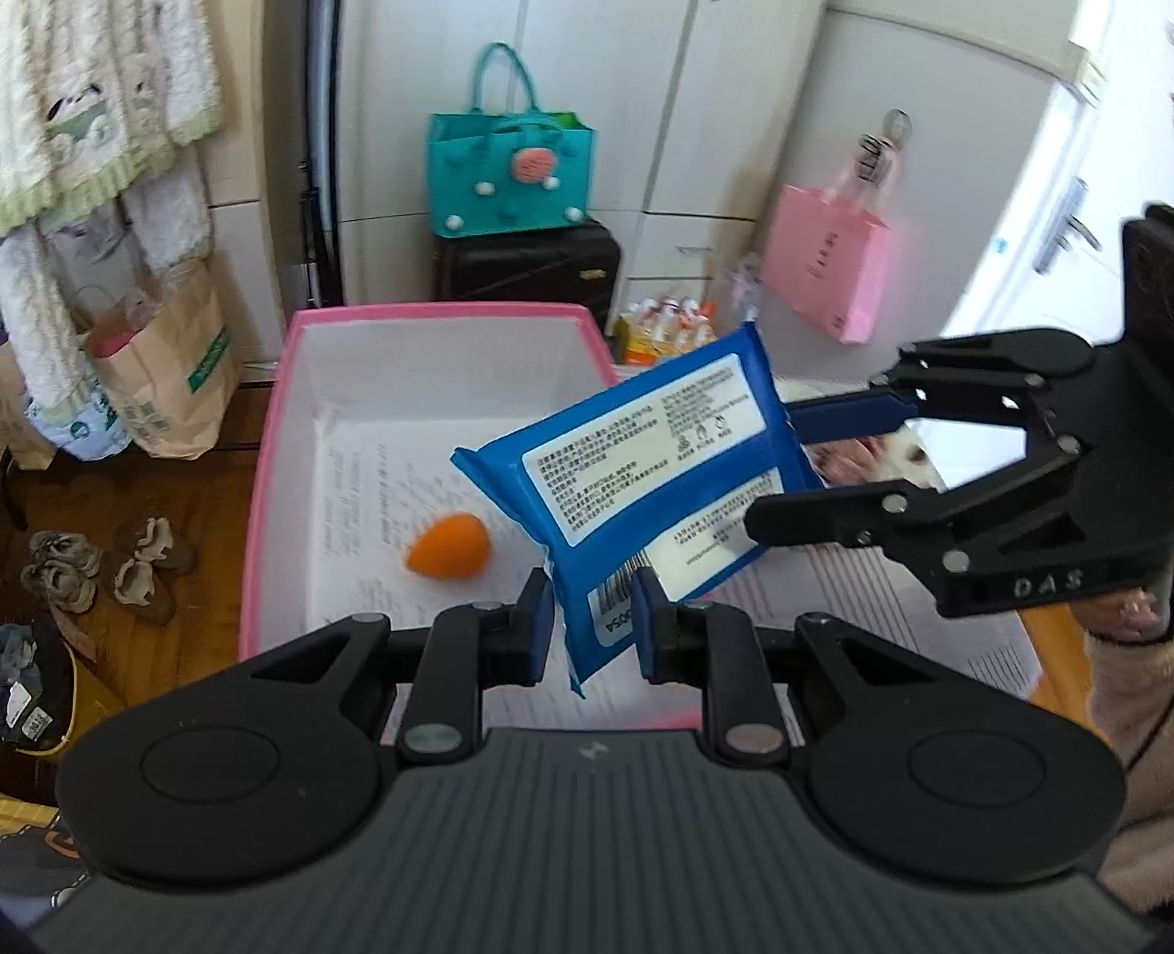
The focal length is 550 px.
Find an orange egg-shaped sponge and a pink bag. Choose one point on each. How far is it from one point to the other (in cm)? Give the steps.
Orange egg-shaped sponge: at (450, 552), depth ~ 31.4 cm
Pink bag: at (826, 265), depth ~ 101.4 cm
Offset in the image plane ~ 72.7 cm
Depth offset = 101.4 - 31.4 = 70.0 cm
Total distance = sqrt(offset in the image plane**2 + depth offset**2) = sqrt(72.7**2 + 70.0**2) = 100.9 cm
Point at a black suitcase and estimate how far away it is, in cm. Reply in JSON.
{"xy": [529, 268], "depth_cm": 95.3}
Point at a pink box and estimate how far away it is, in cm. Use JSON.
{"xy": [272, 441], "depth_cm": 25.2}
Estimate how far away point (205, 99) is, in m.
0.619
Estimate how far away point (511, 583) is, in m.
0.337
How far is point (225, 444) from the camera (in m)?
1.088
